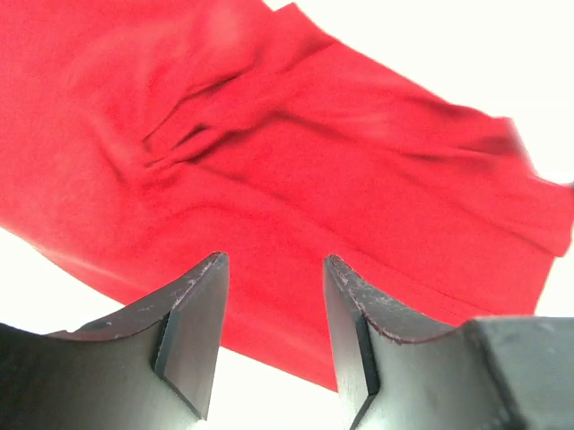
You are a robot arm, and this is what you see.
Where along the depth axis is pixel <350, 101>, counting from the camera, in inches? 10.8 in
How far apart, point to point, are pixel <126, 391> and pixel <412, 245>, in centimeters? 26.1 cm
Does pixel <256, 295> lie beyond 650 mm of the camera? No
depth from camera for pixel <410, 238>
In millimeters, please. 292 mm
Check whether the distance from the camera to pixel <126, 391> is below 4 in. Yes
